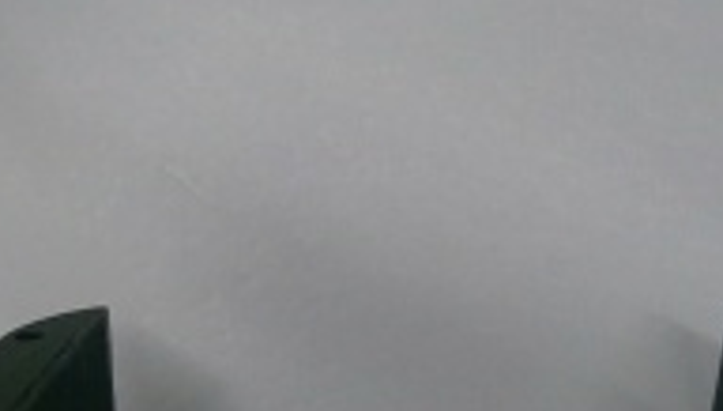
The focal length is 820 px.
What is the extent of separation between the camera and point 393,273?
0.384 feet

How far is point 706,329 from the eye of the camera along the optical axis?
0.11 meters

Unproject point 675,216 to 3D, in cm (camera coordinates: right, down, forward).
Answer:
(4.7, 0.2, 12.5)

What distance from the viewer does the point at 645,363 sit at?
0.11 m

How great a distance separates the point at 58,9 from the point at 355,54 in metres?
0.05

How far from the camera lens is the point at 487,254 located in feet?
0.39

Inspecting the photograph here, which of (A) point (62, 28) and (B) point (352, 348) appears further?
(A) point (62, 28)

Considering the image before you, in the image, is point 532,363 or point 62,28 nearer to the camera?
point 532,363

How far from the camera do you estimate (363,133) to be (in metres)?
0.13

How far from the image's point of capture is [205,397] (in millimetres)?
105

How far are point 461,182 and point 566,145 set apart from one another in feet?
0.06

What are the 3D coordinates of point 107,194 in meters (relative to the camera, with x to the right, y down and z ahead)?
(-0.039, -0.002, 0.123)

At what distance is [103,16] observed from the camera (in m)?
0.15

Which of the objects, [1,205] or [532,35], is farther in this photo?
[532,35]

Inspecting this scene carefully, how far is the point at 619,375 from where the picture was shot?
109mm

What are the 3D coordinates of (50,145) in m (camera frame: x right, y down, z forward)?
(-0.049, -0.009, 0.129)

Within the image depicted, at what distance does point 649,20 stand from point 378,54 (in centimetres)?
4.9

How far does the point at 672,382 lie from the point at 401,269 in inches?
1.56

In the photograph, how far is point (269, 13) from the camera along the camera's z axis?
0.484ft

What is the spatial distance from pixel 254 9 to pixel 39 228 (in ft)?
0.18
